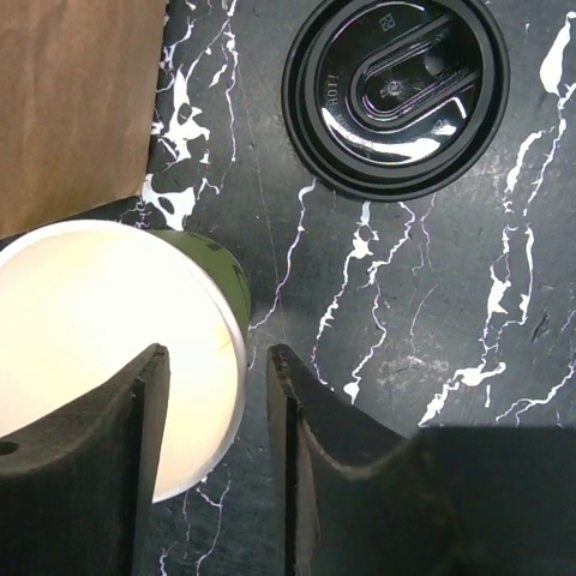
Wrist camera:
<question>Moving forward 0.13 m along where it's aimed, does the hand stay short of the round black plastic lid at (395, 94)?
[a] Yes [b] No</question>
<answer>b</answer>
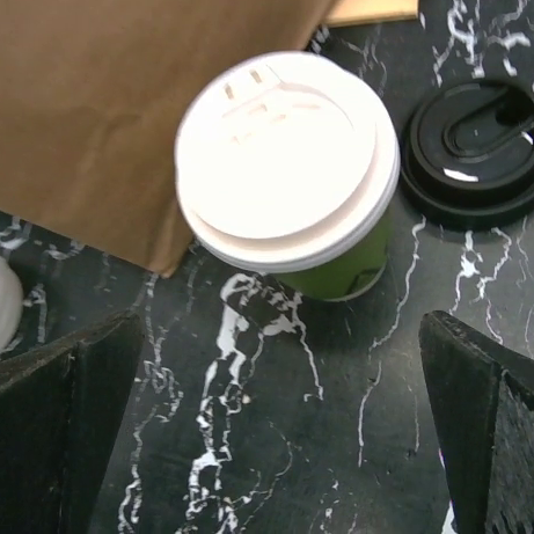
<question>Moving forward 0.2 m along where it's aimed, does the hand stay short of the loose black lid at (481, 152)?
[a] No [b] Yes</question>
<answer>a</answer>
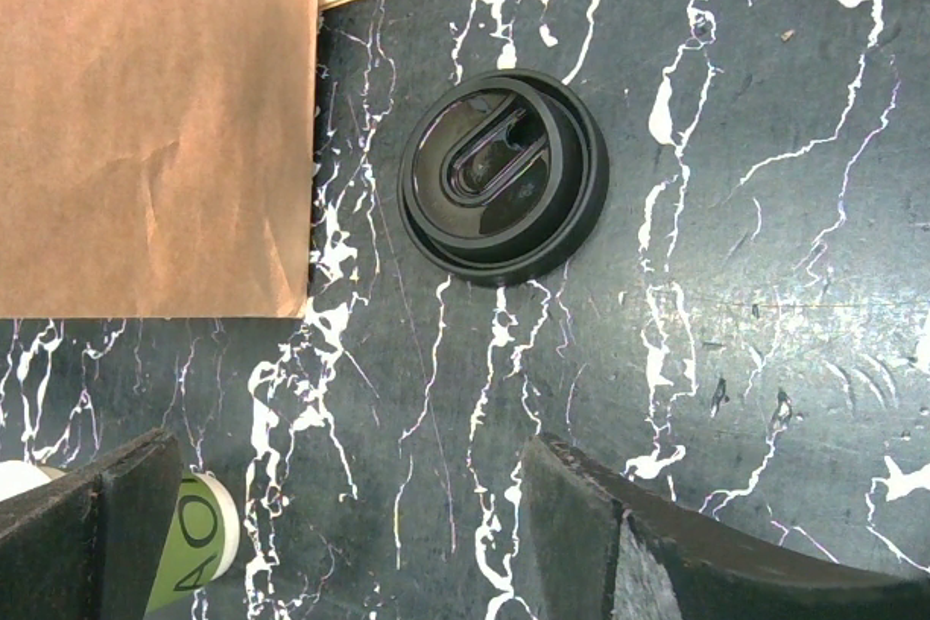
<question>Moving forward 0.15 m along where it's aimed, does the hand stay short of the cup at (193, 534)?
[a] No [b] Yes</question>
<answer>a</answer>
